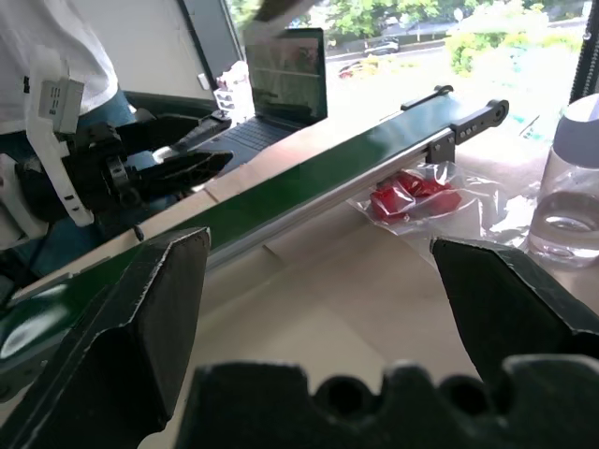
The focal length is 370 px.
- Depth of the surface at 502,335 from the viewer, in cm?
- Estimated at 7.2 cm.
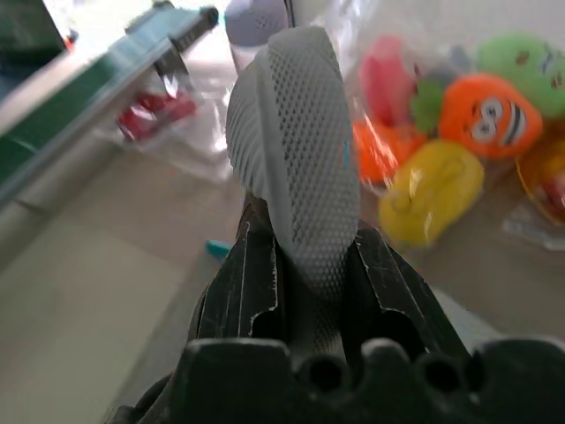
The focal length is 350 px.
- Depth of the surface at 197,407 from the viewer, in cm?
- Estimated at 4.8 cm.
